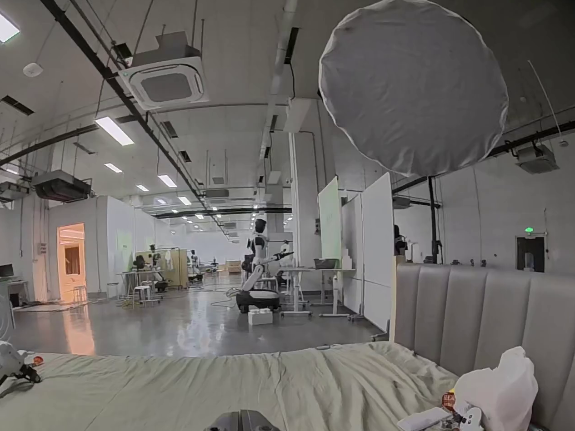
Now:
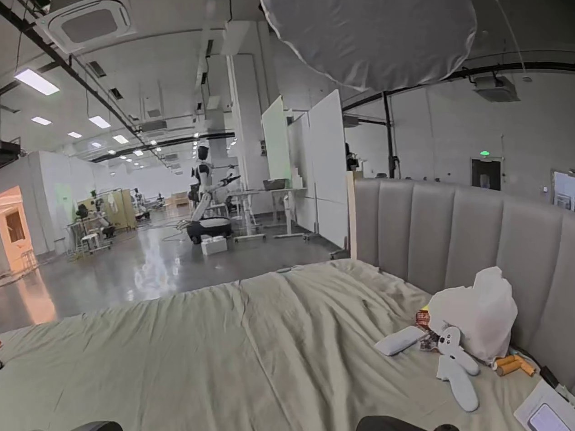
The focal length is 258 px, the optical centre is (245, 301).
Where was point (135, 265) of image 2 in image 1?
[180, 323]
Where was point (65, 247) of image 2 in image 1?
[117, 292]
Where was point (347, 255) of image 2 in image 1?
[386, 338]
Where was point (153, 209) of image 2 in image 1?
[206, 273]
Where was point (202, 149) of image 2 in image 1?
[260, 221]
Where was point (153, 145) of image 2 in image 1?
[214, 211]
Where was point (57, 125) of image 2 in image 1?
[128, 175]
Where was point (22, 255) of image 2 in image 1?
[74, 288]
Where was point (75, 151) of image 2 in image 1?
[140, 204]
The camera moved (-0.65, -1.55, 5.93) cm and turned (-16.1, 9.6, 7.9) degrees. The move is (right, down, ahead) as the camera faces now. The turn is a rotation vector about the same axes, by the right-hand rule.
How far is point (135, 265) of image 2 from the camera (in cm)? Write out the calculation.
In image 1: (180, 323)
Lens distortion: too large to triangulate
Estimated depth ≈ 355.6 cm
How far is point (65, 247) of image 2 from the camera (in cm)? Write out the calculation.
In image 1: (117, 292)
Lens distortion: too large to triangulate
Estimated depth ≈ 541.5 cm
